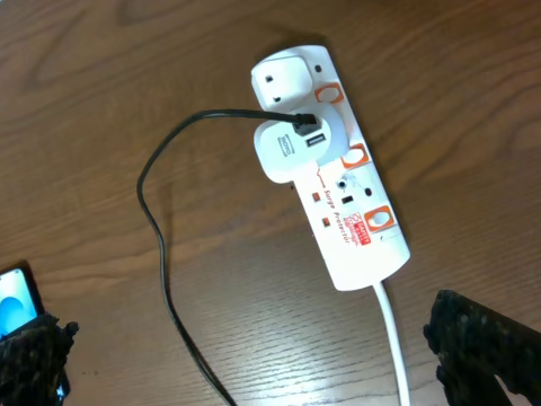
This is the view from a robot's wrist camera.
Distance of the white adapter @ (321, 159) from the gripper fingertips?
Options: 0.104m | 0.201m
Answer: 0.201m
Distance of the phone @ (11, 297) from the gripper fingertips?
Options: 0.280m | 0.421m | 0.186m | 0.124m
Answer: 0.421m
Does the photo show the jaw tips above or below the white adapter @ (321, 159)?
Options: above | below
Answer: below
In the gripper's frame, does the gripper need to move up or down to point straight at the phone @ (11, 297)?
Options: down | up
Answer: down
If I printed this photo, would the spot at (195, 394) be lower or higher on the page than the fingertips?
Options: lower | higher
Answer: lower
